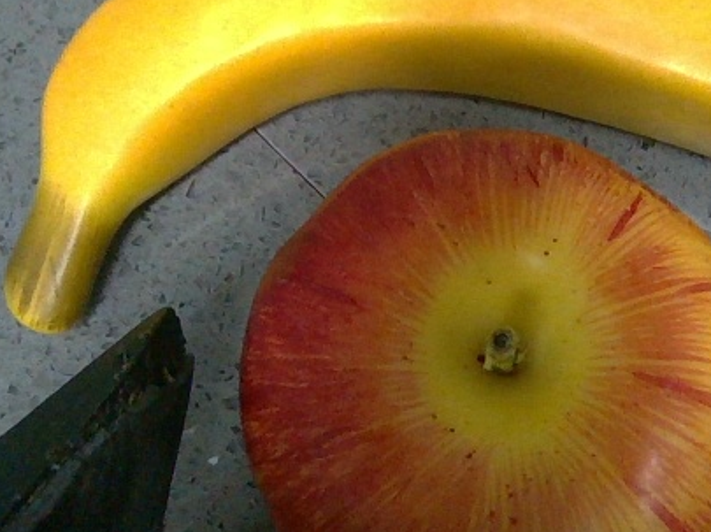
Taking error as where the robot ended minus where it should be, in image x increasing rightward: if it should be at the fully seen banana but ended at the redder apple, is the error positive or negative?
Negative.

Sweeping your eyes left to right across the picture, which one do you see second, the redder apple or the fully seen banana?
The fully seen banana.

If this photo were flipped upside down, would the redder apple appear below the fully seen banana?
No.

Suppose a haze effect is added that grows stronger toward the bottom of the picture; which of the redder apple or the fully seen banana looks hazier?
The redder apple.

